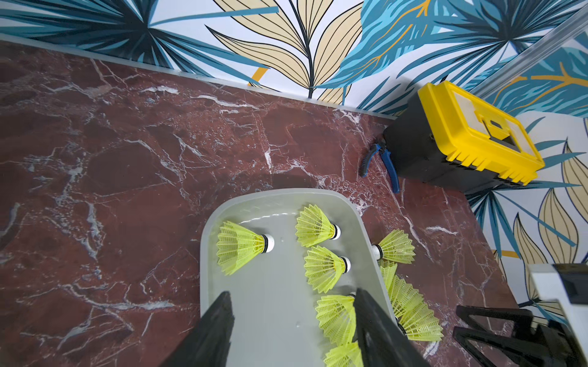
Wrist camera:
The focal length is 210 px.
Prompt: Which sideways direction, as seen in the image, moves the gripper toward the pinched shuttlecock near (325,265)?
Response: right

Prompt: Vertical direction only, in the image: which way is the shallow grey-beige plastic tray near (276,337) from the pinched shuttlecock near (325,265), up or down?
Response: down

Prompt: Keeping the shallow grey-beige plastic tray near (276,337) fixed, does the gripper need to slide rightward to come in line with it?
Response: No.

